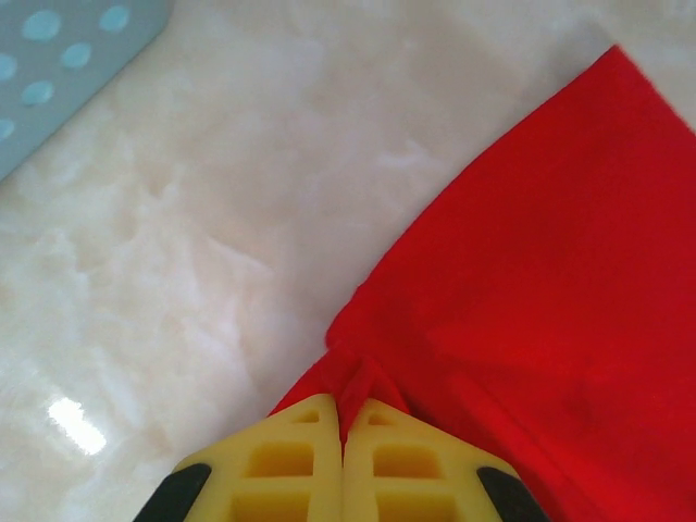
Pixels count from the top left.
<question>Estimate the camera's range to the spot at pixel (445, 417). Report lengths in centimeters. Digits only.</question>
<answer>14.0</answer>
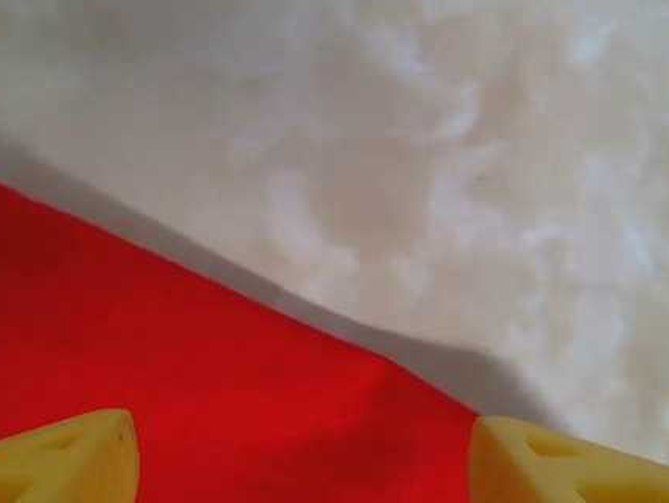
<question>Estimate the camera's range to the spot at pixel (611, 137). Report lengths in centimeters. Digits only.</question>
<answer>21.6</answer>
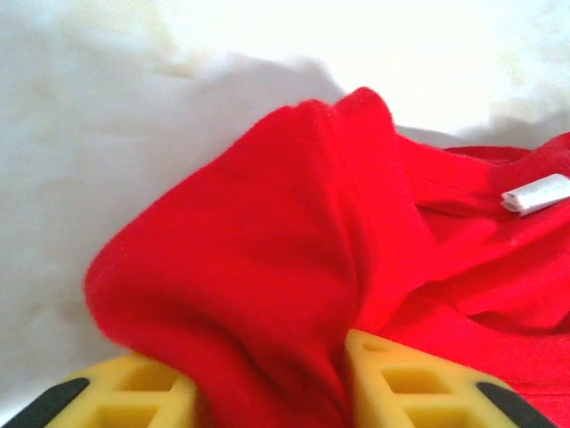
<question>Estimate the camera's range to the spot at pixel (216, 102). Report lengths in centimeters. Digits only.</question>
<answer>11.3</answer>
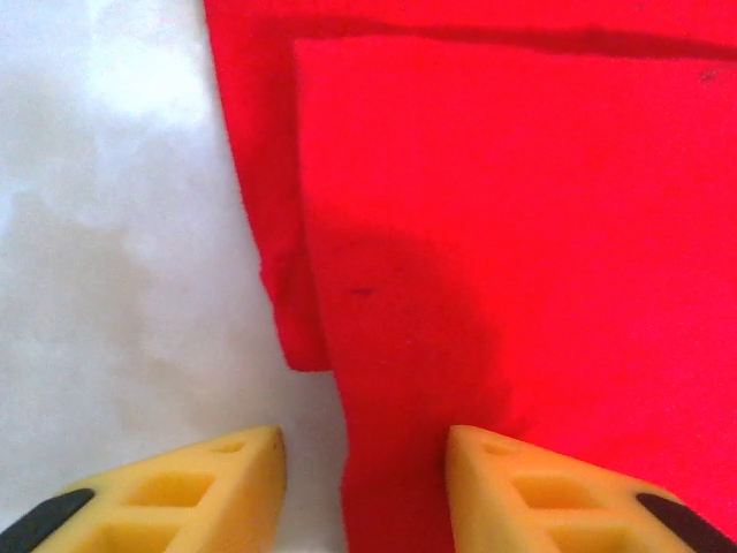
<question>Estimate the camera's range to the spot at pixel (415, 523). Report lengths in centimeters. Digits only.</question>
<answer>9.3</answer>
